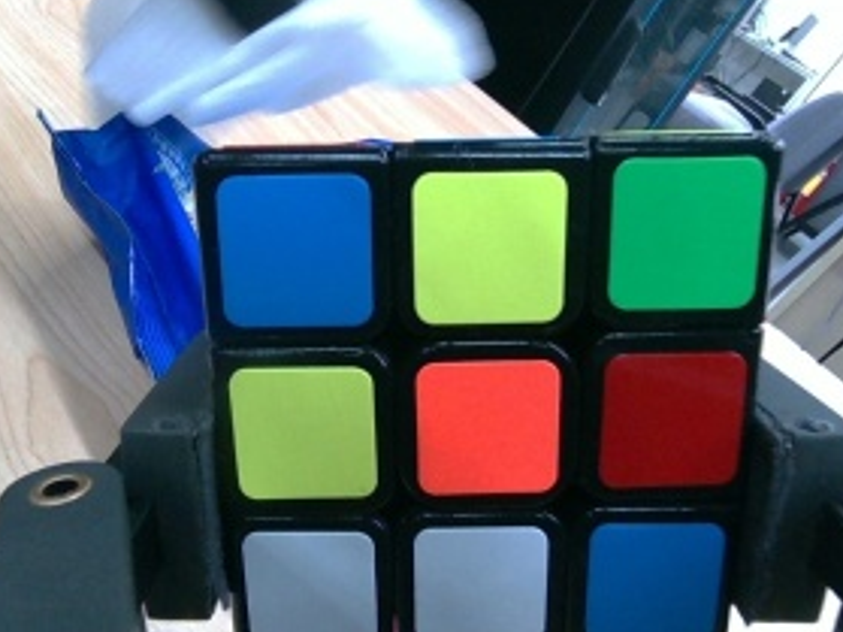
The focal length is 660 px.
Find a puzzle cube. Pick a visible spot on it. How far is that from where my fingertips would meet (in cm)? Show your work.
Where the fingertips would meet: at (454, 358), depth ≈ 11.2 cm
Puzzle cube: at (487, 397), depth ≈ 7.4 cm
Forward = object depth − fingertip depth = 7.4 − 11.2 = -3.8 cm
Right of the fingertips ≈ 0.1 cm
Down from the fingertips ≈ 0.2 cm
Total distance = √(forward² + right² + down²) = √((-3.8)² + 0.1² + 0.2²) = 3.8 cm
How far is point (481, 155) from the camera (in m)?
0.07
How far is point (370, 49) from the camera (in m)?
0.17
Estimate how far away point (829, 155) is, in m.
3.24
